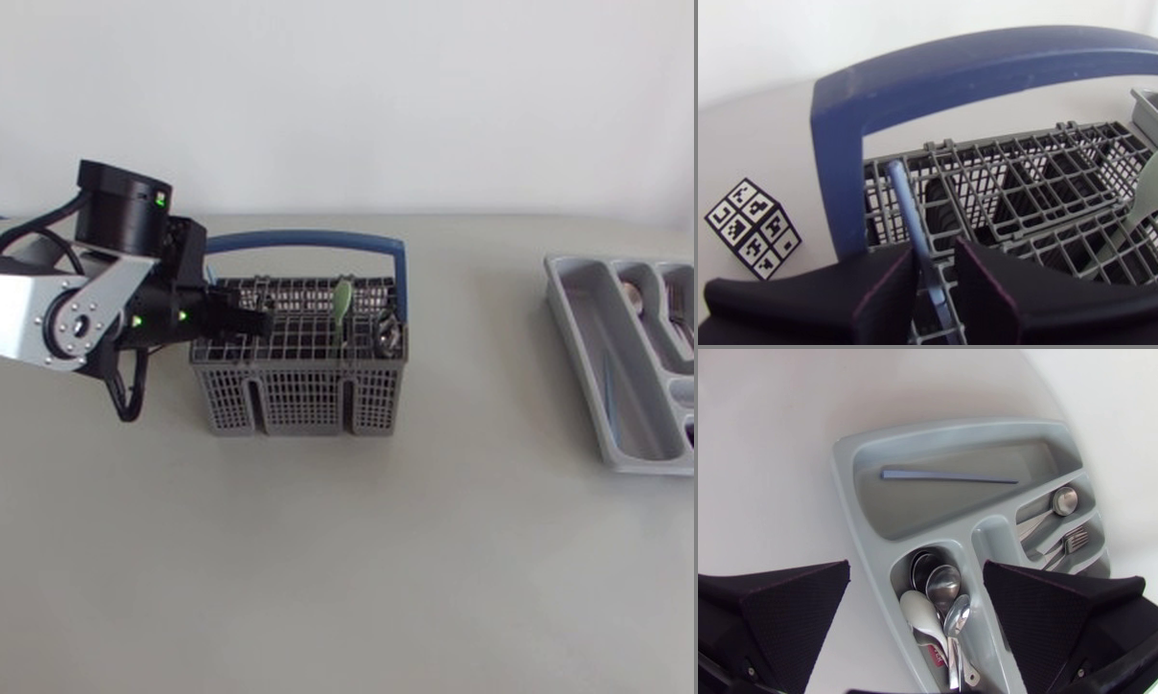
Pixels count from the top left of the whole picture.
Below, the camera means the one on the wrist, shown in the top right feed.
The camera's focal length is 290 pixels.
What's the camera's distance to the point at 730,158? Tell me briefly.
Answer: 347 mm, roughly.
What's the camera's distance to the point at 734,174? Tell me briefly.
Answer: 326 mm, roughly.
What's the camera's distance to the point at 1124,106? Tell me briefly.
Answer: 462 mm, roughly.
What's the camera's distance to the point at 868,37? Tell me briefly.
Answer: 486 mm, roughly.
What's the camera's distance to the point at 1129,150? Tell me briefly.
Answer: 182 mm, roughly.
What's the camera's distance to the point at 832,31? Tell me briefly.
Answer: 458 mm, roughly.
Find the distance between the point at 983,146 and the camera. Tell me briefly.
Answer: Somewhere near 178 mm.
